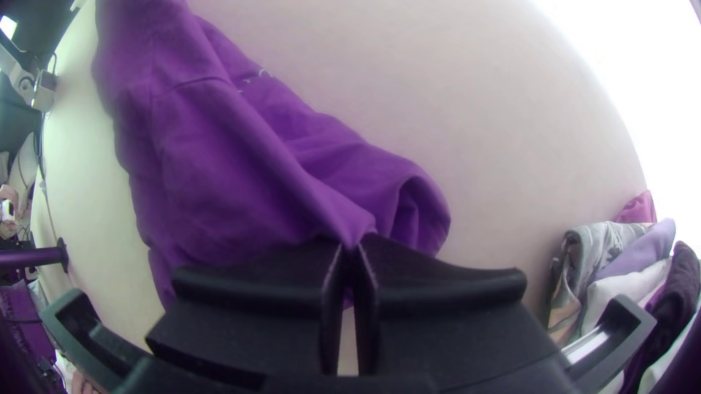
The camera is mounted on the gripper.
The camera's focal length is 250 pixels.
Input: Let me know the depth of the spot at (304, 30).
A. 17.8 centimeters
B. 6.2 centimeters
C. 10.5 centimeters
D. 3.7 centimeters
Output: A.
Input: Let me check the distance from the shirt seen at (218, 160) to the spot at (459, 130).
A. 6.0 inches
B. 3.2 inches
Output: A.
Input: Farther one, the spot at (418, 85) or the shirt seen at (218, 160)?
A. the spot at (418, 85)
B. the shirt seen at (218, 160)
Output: A.
